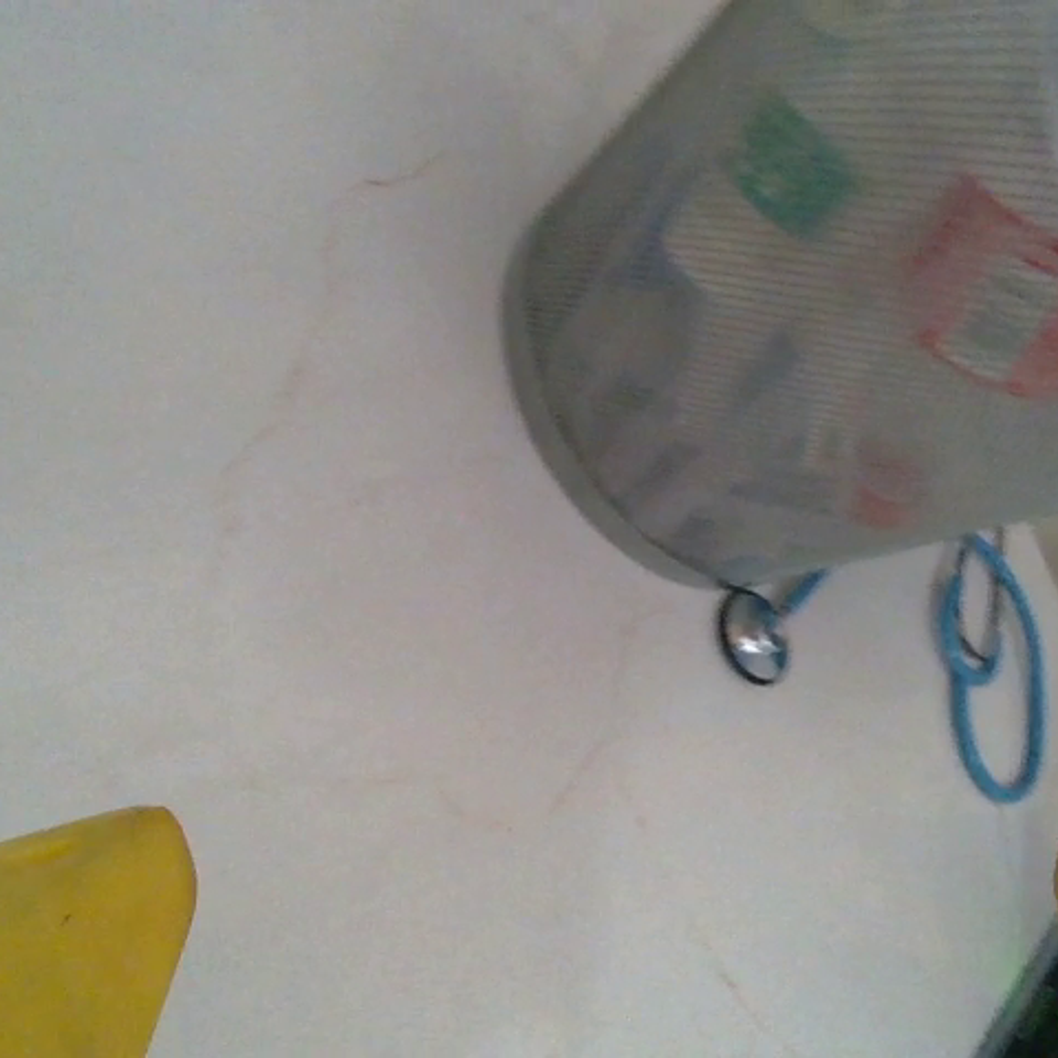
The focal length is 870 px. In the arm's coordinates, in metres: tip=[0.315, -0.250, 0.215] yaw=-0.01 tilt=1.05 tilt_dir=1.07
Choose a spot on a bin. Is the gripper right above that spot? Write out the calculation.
Bin: at (827, 331)
Spot straight below the gripper: (164, 893)
Error right in the image ≈ 0.122 m
Error up in the image ≈ 0.155 m
Image right, in the arm's axes = (cos(yaw), sin(yaw)) = (cos(-0.01), sin(-0.01)) = (1.000, -0.010)
Image up, in the arm's axes = (-sin(yaw), cos(yaw)) = (0.010, 1.000)
Move = error right · image right + error up · image up = 0.122 · (1.000, -0.010) + 0.155 · (0.010, 1.000) = (0.124, 0.154) m
New position = tip + move = (0.315, -0.250) + (0.124, 0.154) = (0.439, -0.096) m
Distance to move = √(0.124² + 0.154²) = 0.198 m
Lined up (within 0.02 m)? 0.198 ≥ 0.02, so no
